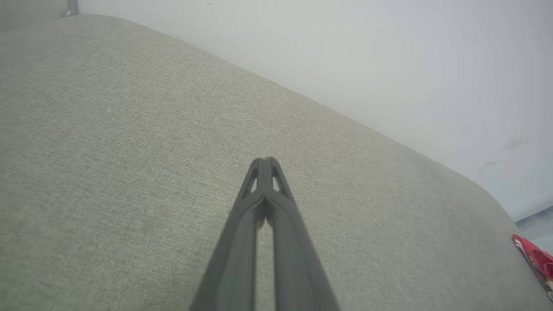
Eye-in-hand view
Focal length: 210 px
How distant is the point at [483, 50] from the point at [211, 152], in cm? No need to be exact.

70cm

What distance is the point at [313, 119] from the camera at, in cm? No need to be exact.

39cm

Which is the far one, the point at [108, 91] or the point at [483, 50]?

the point at [483, 50]

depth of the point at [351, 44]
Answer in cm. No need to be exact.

54cm

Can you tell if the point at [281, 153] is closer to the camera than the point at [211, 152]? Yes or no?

no

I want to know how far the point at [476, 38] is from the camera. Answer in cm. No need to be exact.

49cm

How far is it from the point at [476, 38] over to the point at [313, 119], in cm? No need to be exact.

49cm

